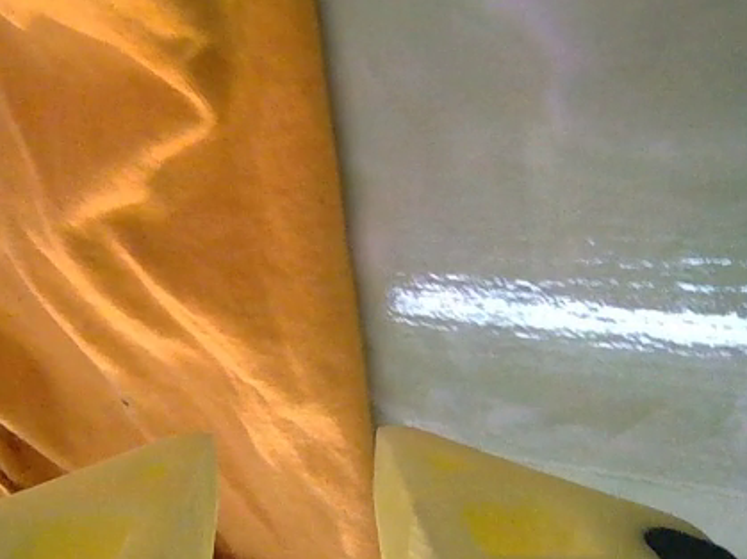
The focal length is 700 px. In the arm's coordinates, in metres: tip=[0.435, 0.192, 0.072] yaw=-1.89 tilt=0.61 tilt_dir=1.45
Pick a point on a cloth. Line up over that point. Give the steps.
Cloth: pixel (22, 15)
Going straight down, the gripper lands at: (456, 256)
Error right in the picture ≈ -0.092 m
Error up in the picture ≈ 0.038 m
Picture right, in the arm's axes = (cos(yaw), sin(yaw)) = (cos(-1.89), sin(-1.89)) = (-0.314, -0.949)
Picture up, in the arm's axes = (-sin(yaw), cos(yaw)) = (0.949, -0.314)
Move = error right × picture right + error up × picture up = -0.092 × (-0.314, -0.949) + 0.038 × (0.949, -0.314) = (0.065, 0.075) m
Target = tip + move = (0.435, 0.192) + (0.065, 0.075) = (0.500, 0.267) m
Length of the move = √(0.065² + 0.075²) = 0.099 m
Already lined up (within 0.02 m)? 0.099 ≥ 0.02, so no
